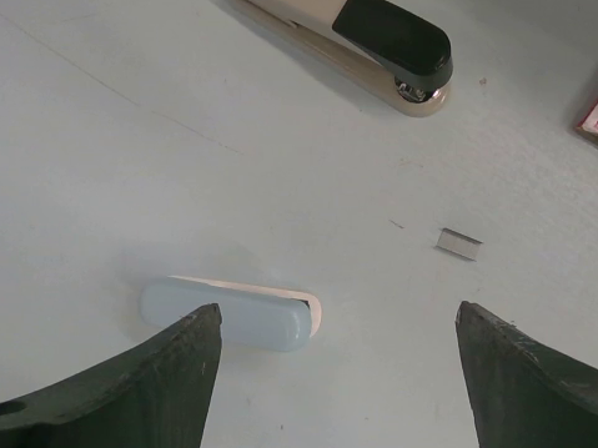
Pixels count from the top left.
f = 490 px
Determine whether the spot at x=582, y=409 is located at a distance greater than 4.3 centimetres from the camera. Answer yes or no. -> yes
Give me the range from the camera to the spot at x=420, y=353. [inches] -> 11.9 inches
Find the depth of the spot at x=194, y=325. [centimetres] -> 12.3 centimetres
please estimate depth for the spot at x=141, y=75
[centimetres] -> 33.5 centimetres
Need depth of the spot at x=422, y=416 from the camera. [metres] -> 0.301 metres
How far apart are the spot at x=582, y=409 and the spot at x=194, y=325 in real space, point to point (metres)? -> 0.088 metres
